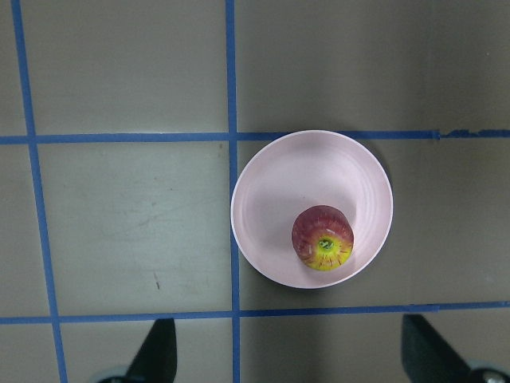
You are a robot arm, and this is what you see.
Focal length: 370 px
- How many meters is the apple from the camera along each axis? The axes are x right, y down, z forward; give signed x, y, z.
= 0.072, 0.050, 0.412
